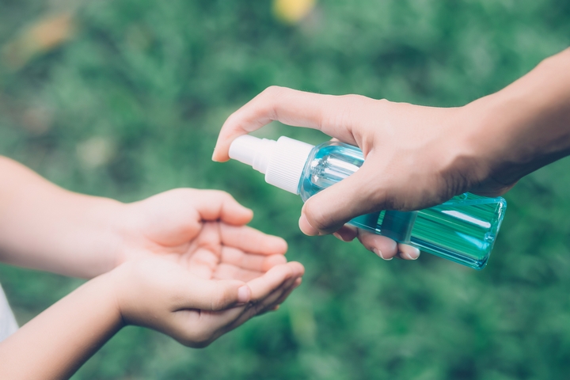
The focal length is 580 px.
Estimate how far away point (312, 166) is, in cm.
29.6
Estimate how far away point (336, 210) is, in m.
0.269
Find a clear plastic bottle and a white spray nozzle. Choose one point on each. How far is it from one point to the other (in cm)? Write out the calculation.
Clear plastic bottle: pixel (412, 228), depth: about 30.6 cm
White spray nozzle: pixel (273, 158), depth: about 29.2 cm
Gap across the image: about 8.1 cm
Depth gap = 30.6 - 29.2 = 1.4 cm
Total distance = sqrt(gap across the image^2 + depth gap^2) = sqrt(8.1^2 + 1.4^2) = 8.2 cm
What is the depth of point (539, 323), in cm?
40.9
